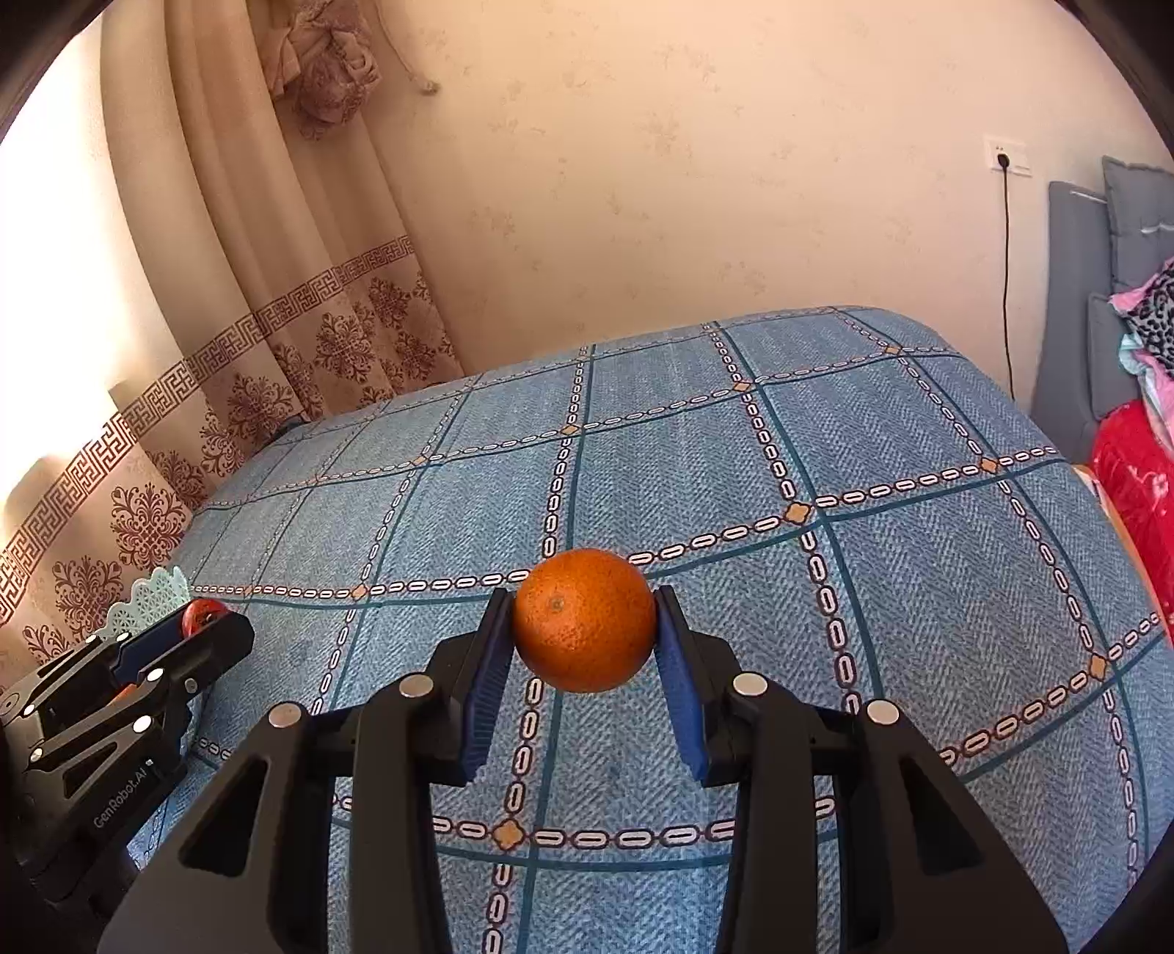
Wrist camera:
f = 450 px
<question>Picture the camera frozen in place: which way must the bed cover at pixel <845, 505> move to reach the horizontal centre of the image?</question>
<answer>left</answer>
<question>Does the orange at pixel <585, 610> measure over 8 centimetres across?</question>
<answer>no</answer>
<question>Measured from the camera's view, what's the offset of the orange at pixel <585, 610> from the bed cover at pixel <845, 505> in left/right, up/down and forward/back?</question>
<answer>left: 12.4 centimetres / down: 1.9 centimetres / back: 8.8 centimetres</answer>
